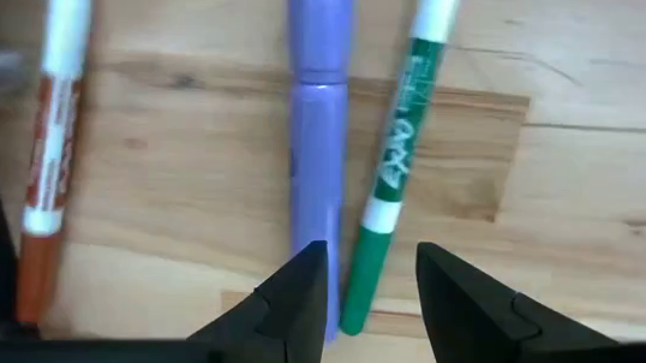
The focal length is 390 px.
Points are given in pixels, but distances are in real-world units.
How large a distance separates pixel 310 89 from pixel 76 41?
72mm

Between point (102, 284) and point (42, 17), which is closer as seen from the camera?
point (42, 17)

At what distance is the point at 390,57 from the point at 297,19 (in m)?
0.032

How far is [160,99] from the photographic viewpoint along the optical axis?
5.05 inches

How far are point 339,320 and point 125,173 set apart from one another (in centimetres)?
9.4

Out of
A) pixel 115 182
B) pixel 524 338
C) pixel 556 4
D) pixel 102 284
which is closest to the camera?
pixel 524 338

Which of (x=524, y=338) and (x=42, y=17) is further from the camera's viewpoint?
(x=42, y=17)

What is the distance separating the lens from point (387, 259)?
0.476 feet

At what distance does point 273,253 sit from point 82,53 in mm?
89

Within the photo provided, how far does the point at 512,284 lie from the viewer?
5.68 inches

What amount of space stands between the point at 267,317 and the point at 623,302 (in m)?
0.152

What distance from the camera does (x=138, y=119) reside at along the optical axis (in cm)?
13.2

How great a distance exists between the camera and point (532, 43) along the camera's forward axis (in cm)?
11.0

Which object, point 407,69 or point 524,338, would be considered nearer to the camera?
point 524,338

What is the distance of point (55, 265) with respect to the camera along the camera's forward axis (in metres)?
0.152

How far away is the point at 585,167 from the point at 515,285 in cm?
5.1

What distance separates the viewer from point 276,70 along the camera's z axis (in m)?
0.121

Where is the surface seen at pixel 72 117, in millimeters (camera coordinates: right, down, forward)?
(-80, -20, 128)

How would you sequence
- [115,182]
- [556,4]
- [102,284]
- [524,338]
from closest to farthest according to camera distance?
1. [524,338]
2. [556,4]
3. [115,182]
4. [102,284]

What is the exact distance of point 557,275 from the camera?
14.1 centimetres

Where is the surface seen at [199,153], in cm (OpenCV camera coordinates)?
(-4.2, -0.9, 13.5)

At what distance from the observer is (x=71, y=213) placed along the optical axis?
0.490ft

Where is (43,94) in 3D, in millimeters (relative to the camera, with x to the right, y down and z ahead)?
(-84, -26, 122)
